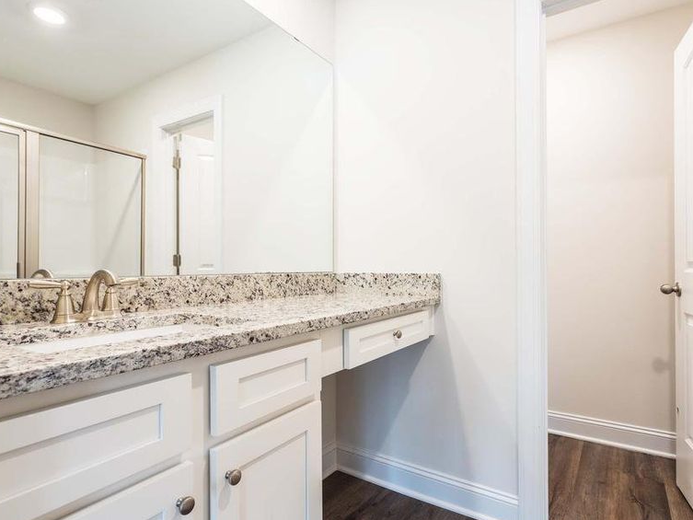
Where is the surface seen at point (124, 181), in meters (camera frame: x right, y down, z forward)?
(-0.65, -0.23, 1.17)

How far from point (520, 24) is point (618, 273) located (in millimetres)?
1445

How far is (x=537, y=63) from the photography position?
1.48 metres

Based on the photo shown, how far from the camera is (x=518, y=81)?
4.93ft

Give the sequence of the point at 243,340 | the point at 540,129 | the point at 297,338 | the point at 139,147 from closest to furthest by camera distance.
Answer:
the point at 243,340, the point at 297,338, the point at 139,147, the point at 540,129

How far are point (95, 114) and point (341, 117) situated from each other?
112cm

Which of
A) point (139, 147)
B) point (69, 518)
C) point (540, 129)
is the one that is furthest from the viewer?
point (540, 129)

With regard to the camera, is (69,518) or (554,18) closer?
(69,518)

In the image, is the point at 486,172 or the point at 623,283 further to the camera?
the point at 623,283

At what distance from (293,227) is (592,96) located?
1.84 meters

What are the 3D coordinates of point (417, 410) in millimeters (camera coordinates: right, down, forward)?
(297, 636, 1731)

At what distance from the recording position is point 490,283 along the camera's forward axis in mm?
1567

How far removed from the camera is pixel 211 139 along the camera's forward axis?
1451 mm

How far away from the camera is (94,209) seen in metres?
1.09

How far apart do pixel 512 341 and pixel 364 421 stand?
78 cm

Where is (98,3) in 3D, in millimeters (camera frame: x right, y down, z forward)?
(-678, -703, 1099)

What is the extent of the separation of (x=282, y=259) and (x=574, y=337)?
173cm

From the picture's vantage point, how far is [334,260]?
6.41 feet

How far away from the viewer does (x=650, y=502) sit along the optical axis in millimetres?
1675

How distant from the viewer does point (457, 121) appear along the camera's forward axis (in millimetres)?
1642

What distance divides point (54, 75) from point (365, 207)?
3.98 ft

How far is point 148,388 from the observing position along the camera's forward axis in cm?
64

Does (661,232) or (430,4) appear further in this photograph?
(661,232)
